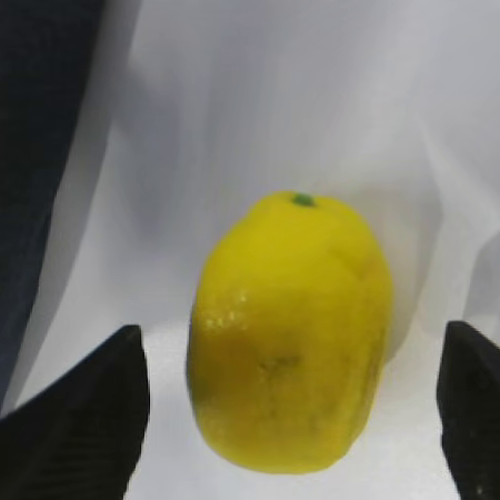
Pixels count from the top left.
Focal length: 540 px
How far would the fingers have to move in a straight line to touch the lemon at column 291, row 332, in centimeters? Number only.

1.5

